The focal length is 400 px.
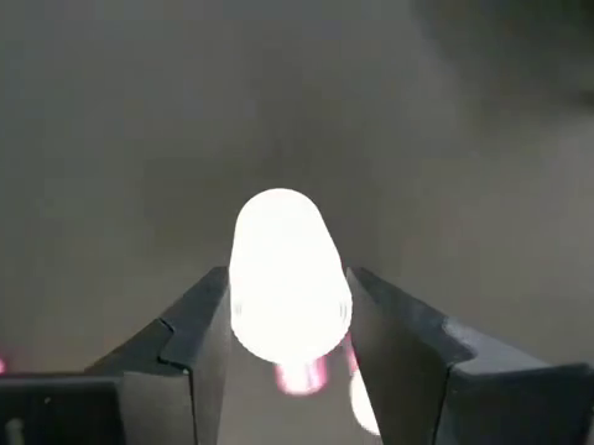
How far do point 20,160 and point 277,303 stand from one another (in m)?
0.16

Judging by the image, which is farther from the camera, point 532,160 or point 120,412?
point 532,160

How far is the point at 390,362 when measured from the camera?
0.262 ft

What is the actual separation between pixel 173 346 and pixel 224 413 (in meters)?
0.17

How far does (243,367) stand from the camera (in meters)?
0.20

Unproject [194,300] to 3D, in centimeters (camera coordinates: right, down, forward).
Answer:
(-2.1, 1.6, 8.2)

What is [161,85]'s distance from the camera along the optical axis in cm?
17.7

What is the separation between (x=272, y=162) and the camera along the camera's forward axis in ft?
0.60

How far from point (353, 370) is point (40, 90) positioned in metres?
0.20

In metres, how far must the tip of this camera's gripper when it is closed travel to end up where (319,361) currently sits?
0.10

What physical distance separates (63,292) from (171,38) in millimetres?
134

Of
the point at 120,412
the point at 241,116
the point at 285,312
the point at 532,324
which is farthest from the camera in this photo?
the point at 532,324

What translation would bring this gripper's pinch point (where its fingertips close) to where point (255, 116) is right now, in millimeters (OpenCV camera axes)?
(-19, -66, 71)

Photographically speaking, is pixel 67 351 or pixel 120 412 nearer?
pixel 120 412

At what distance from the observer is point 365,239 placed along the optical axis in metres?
0.19

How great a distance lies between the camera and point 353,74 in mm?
178

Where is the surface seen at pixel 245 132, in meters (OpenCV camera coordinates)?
(-0.024, -0.041, 0.181)

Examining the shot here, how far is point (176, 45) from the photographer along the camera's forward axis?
0.17 m

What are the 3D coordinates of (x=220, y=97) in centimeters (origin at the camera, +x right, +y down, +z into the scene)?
(-3.4, -5.6, 17.8)

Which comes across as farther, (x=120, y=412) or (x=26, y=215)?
(x=26, y=215)

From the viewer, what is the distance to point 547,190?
0.619ft

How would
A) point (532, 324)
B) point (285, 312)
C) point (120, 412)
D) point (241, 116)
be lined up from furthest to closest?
point (532, 324) > point (241, 116) > point (285, 312) > point (120, 412)

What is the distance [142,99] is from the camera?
0.18 m

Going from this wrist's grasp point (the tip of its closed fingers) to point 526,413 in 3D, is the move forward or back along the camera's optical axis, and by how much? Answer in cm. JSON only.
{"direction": "back", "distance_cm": 6.3}

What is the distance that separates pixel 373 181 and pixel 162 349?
5.55 inches

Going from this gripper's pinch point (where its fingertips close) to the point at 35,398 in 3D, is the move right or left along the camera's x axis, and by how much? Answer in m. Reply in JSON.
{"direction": "left", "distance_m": 0.023}

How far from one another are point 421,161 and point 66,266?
17.7cm
